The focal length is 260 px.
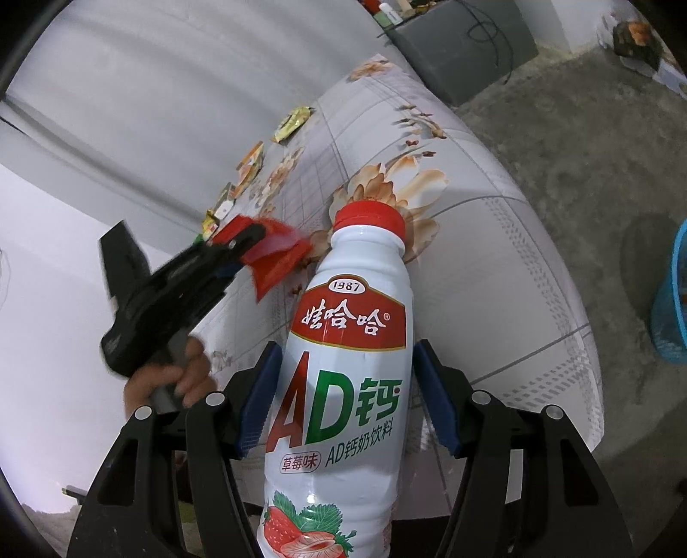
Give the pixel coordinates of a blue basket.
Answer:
[672, 296]

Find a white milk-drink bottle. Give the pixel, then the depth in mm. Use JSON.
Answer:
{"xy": [348, 378], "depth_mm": 93}

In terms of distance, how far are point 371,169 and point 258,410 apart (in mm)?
210

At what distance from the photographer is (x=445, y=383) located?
86 millimetres

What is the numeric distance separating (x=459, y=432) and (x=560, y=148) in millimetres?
841

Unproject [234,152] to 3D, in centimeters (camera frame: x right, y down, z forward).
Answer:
(-51.9, -58.2, 99.4)

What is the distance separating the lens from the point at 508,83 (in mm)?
675

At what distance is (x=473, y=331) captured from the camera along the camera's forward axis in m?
0.119

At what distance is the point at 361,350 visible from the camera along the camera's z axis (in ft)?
0.320

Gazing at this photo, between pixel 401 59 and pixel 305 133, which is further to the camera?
pixel 401 59

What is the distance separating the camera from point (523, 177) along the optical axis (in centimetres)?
58.3

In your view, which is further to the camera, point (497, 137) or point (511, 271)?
point (497, 137)

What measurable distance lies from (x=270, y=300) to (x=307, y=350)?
15.8cm

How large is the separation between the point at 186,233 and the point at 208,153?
49.3 cm

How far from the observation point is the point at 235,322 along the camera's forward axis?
278 millimetres

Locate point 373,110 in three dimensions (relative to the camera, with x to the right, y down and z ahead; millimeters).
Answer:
(27, -210, 272)

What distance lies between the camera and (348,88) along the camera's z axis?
35.8cm

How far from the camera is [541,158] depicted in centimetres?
55.0

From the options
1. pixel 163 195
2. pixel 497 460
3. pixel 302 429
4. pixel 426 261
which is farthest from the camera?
pixel 163 195

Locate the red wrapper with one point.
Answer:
[279, 258]
